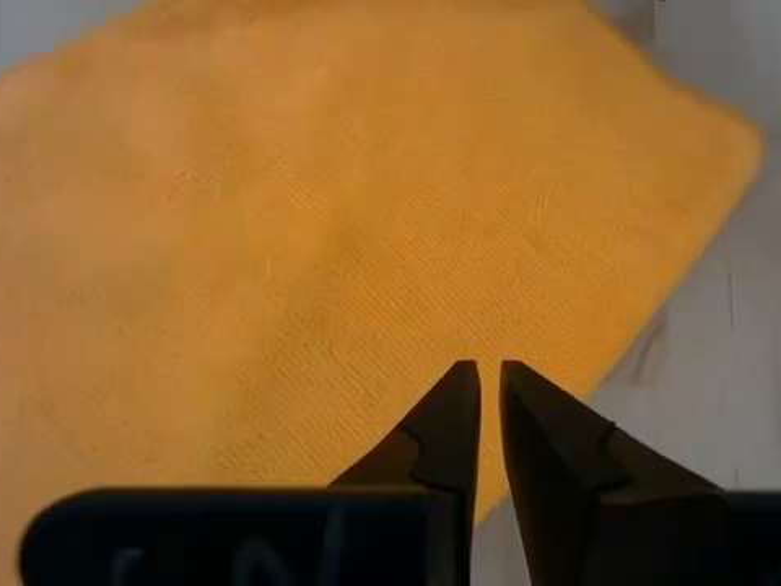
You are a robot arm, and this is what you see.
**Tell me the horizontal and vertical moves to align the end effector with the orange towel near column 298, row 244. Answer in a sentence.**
The lateral and vertical move bringing the gripper in line with the orange towel near column 298, row 244 is 5.7 centimeters left and 1.5 centimeters up.

